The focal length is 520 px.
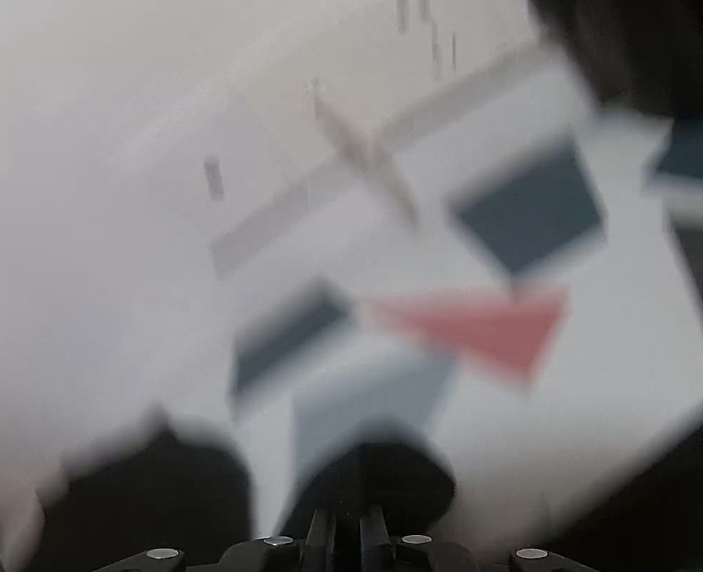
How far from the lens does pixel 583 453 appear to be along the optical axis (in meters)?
0.17

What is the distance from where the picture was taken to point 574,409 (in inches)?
7.34

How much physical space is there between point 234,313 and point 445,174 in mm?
176

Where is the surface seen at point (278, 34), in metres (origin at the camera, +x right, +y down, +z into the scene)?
(-0.043, -0.155, 0.298)

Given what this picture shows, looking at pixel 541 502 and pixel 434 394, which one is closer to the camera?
pixel 541 502

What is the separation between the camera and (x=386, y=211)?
1.180ft

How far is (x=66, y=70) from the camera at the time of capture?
28.2 centimetres

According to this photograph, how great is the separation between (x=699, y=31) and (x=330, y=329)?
11.77 inches

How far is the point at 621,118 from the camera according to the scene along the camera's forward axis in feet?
1.06

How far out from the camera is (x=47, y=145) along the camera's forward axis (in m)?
0.30

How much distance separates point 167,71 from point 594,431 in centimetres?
29.8

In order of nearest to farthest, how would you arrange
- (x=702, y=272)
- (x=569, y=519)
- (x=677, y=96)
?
(x=569, y=519) < (x=702, y=272) < (x=677, y=96)

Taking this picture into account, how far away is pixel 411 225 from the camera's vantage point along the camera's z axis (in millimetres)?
365

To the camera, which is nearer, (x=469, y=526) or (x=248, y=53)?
(x=469, y=526)

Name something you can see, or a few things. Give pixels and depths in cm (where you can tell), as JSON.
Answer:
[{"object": "bottle", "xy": [621, 0], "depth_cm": 25.2}, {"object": "black garment", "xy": [371, 478]}]

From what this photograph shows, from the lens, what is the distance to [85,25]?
0.27 meters

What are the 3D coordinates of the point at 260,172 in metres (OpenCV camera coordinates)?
(-0.057, -0.074, 0.335)

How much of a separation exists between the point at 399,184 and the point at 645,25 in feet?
0.64
